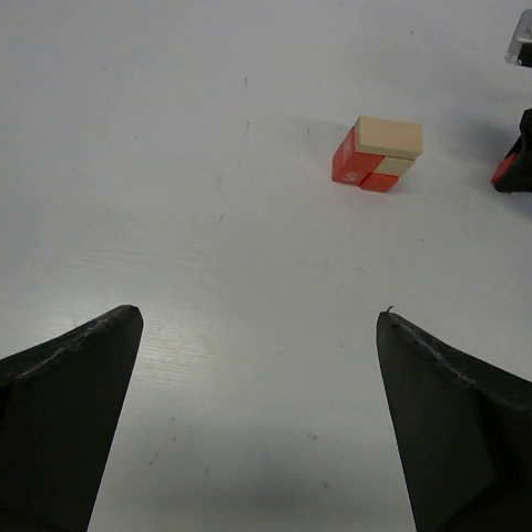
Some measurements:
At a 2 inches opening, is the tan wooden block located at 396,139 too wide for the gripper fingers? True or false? false
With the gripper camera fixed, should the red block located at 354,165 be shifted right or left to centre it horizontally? left
